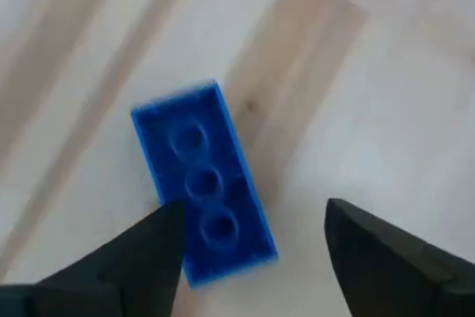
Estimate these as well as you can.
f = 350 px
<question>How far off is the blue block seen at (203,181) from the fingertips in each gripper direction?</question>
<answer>left: 1.8 centimeters, up: 0.5 centimeters and forward: 1.2 centimeters</answer>
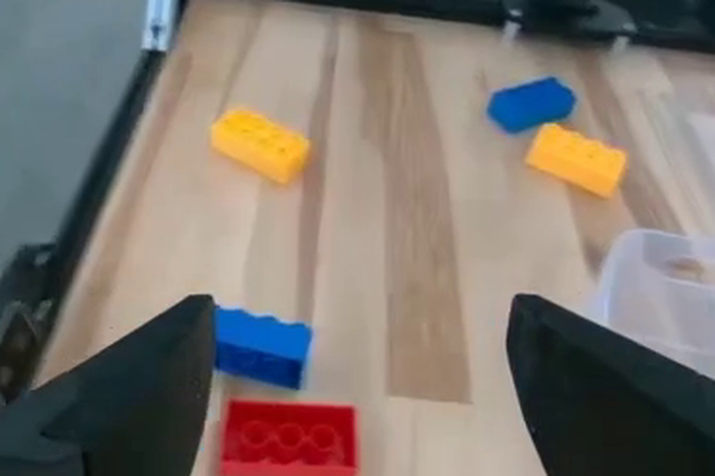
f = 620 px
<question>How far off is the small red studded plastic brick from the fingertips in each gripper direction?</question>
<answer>left: 1.8 centimeters, down: 14.6 centimeters and forward: 13.8 centimeters</answer>
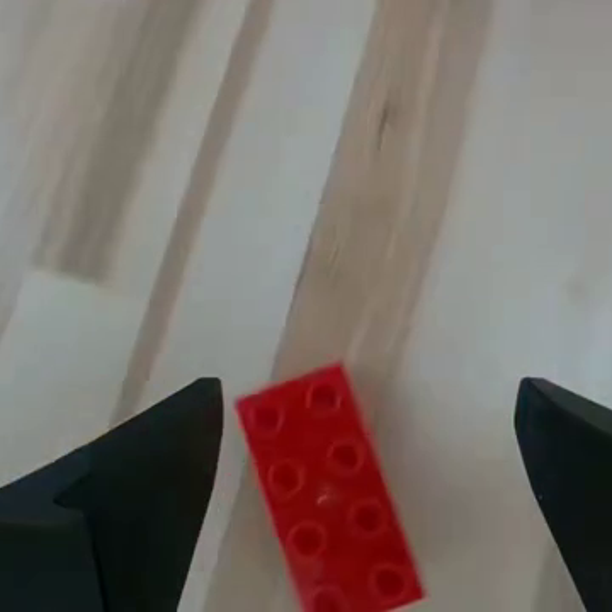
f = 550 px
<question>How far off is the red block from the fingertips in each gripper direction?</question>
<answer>left: 0.9 centimeters, down: 3.7 centimeters and forward: 1.8 centimeters</answer>
